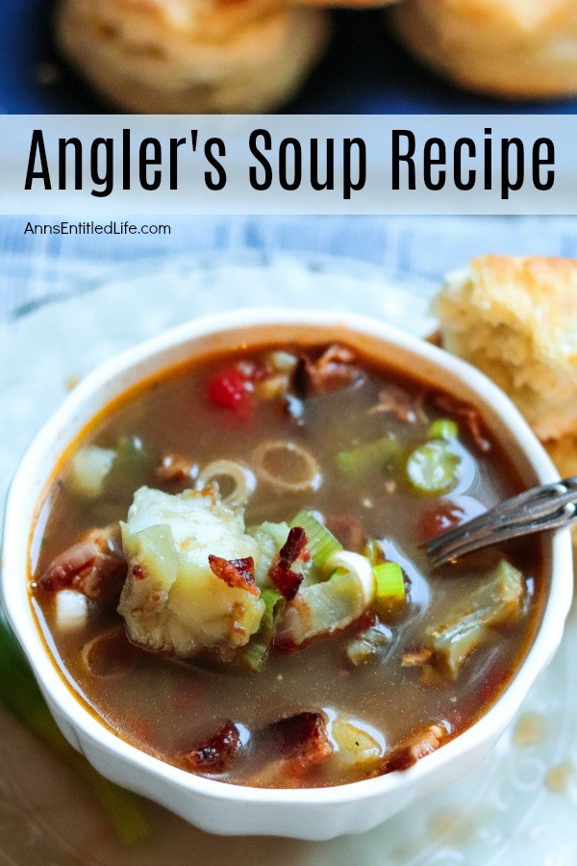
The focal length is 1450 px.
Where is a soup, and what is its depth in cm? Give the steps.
Location: (281, 568)
Endpoints: (35, 545), (539, 591)
Apparent size = sqrt((539 - 35)^2 + (591 - 545)^2) = 506 px
Actual size ≈ 11.0 cm
Distance = focal length * actual size / apparent size = 1450 * 11.0 / 506 = 31.5 cm
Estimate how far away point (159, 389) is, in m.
0.35
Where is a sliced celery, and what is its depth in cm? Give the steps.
Location: (476, 619)
Endpoints: (435, 665), (519, 572)
Apparent size = sqrt((519 - 435)^2 + (665 - 572)^2) = 125 px
Actual size ≈ 2.8 cm
Distance = focal length * actual size / apparent size = 1450 * 2.8 / 125 = 32.5 cm
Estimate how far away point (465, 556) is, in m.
0.33
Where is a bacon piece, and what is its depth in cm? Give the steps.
Location: (88, 566)
Endpoints: (40, 587), (121, 551)
Apparent size = sqrt((121 - 40)^2 + (587 - 551)^2) = 89 px
Actual size ≈ 1.9 cm
Distance = focal length * actual size / apparent size = 1450 * 1.9 / 89 = 31.0 cm
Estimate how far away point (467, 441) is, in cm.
35.0
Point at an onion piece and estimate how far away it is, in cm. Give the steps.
Location: (290, 454)
Endpoints: (254, 450), (321, 482)
Apparent size = sqrt((321 - 254)^2 + (482 - 450)^2) = 74 px
Actual size ≈ 1.8 cm
Distance = focal length * actual size / apparent size = 1450 * 1.8 / 74 = 35.3 cm
